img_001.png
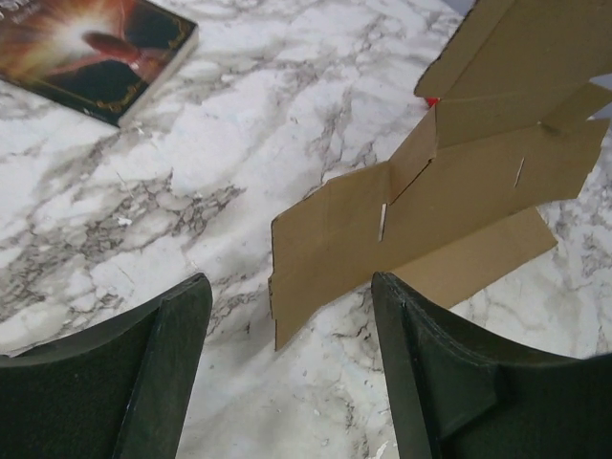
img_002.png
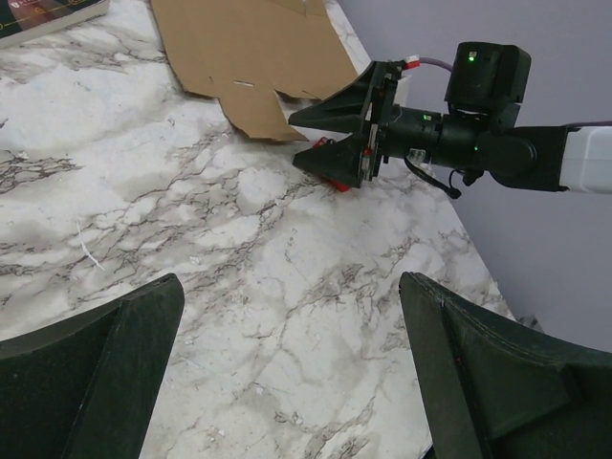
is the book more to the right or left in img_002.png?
Left.
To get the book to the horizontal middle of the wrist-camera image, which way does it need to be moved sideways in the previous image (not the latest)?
Right.
